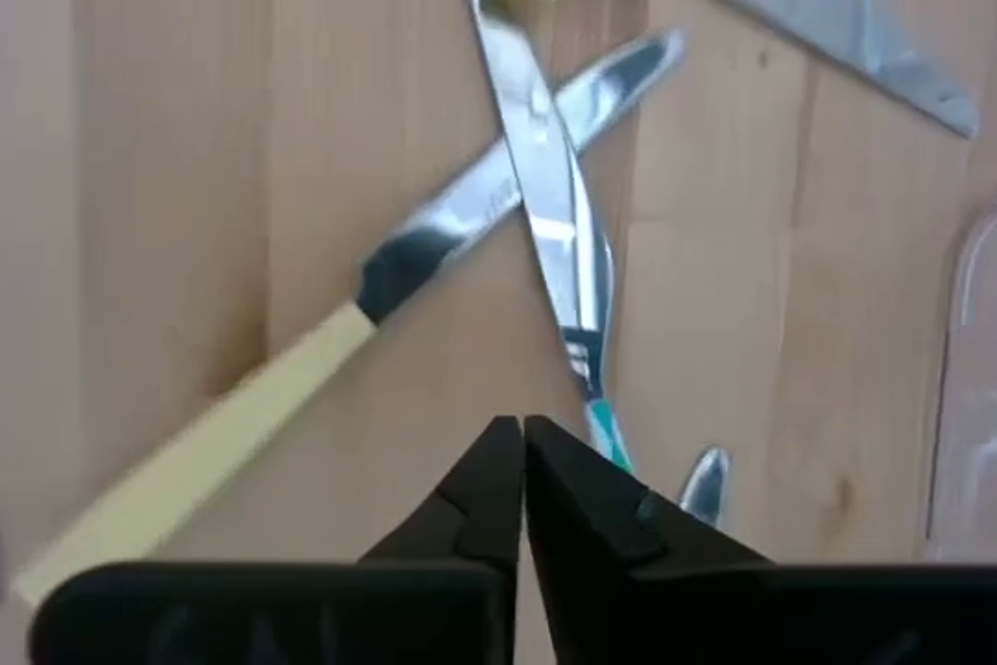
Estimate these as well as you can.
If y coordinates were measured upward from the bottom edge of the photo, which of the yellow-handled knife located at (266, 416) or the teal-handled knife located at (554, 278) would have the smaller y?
The yellow-handled knife

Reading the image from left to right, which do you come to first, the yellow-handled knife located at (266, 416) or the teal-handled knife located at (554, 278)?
The yellow-handled knife

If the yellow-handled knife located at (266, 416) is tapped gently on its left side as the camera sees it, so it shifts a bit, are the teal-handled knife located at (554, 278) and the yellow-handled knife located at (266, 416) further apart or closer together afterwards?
Closer together

